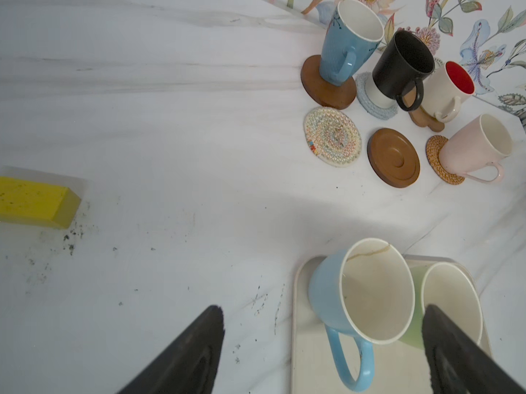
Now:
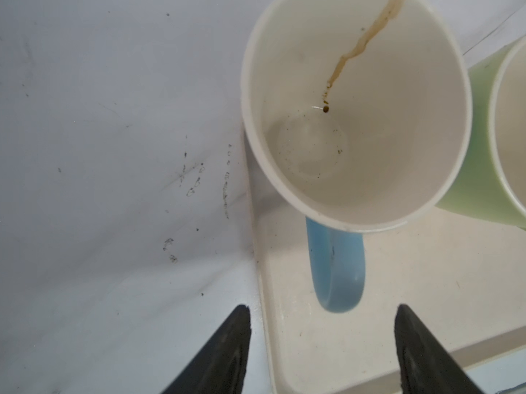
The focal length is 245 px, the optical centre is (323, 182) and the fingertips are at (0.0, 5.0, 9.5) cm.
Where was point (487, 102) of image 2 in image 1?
[420, 289]
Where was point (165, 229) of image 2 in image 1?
[237, 337]
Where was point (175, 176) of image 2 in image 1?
[250, 301]
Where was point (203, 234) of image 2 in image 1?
[258, 344]
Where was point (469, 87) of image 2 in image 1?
[413, 284]
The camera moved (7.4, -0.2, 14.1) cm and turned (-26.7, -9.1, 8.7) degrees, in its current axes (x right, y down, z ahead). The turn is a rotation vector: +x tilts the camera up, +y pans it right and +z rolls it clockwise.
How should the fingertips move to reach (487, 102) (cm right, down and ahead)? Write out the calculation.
In image 1: (420, 289)
Lens distortion: small, but non-square pixels can throw off triangulation
Estimated depth ≈ 9.6 cm
Right of the camera ≈ 6.4 cm
Down from the camera ≈ -2.9 cm
From the fingertips = (right, down, depth) − fingertips = (6.4, -2.9, 9.6) − (0.0, 5.0, 9.5) = (6.4, -7.9, 0.1) cm
Between the fingers? no
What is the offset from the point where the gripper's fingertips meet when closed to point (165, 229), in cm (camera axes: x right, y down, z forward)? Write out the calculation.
In image 1: (237, 337)
Lens distortion: small
Corrected for the turn = (237, 337) rotated by (26.7, 9.1, -8.7) degrees = (301, 210)
Disparity in x = 301 − 165 = 136 px
Pixels from centre = 301 − 323 = -22 px
Depth = (focal length × move right − pixels from centre × move ahead) / disparity = (245 × 7.4 − (-22) × 14.1) / 136 = (1813 − (-310.2)) / 136 = 2123.2 / 136 = 15.6 cm
Right of the camera ≈ -10.1 cm
Down from the camera ≈ 2.8 cm
From the fingertips = (right, down, depth) − fingertips = (-10.1, 2.8, 15.6) − (0.0, 5.0, 9.5) = (-10.1, -2.2, 6.1) cm
Between the fingers? no
